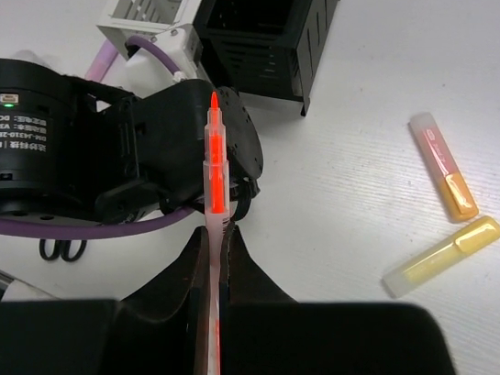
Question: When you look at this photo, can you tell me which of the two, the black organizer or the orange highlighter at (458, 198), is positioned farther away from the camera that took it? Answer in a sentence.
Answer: Out of the black organizer and the orange highlighter at (458, 198), the one further from the camera is the black organizer.

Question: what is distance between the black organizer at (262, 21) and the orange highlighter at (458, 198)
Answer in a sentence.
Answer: Going straight from the black organizer at (262, 21) to the orange highlighter at (458, 198) covers 11.2 in.

